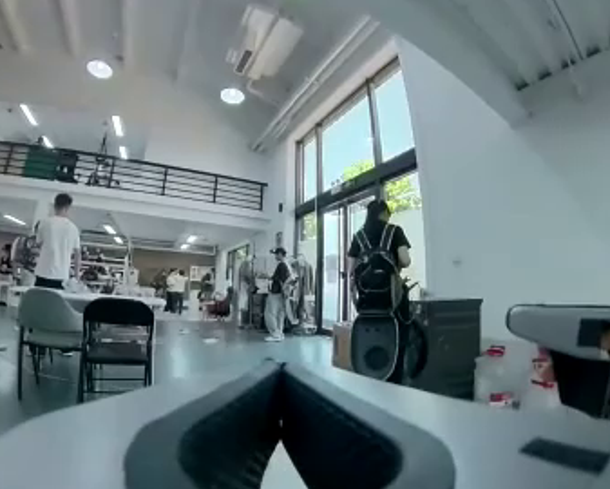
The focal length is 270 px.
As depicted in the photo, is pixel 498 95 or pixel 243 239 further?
pixel 243 239

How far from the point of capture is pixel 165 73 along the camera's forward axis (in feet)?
16.888

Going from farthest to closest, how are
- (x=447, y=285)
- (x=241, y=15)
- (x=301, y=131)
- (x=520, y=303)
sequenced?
(x=301, y=131), (x=241, y=15), (x=447, y=285), (x=520, y=303)

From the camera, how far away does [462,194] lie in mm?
2556

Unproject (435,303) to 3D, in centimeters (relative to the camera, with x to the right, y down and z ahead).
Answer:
(92.3, 41.7, 184.4)

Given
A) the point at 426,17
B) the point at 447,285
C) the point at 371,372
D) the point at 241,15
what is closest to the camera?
the point at 426,17

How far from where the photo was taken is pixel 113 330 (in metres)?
1.881

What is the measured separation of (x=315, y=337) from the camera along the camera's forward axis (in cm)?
474.1

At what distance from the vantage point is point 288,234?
19.467ft

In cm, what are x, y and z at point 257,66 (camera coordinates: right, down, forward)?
(-86.4, -348.6, 467.0)

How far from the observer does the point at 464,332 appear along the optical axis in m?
1.847

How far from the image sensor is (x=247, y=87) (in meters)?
5.282

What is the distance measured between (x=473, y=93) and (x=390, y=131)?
5.216 feet

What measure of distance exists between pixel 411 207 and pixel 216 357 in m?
3.124

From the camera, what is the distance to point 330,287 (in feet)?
16.079

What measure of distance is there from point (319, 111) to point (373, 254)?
435.1 centimetres

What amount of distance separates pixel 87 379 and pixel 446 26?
3.401m

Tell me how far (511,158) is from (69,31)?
747.7 centimetres

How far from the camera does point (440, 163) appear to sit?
9.144 feet

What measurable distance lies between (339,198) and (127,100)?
5.210 metres

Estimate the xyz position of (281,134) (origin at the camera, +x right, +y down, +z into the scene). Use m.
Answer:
(-0.541, -2.644, 6.259)

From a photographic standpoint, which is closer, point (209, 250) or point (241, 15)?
point (241, 15)
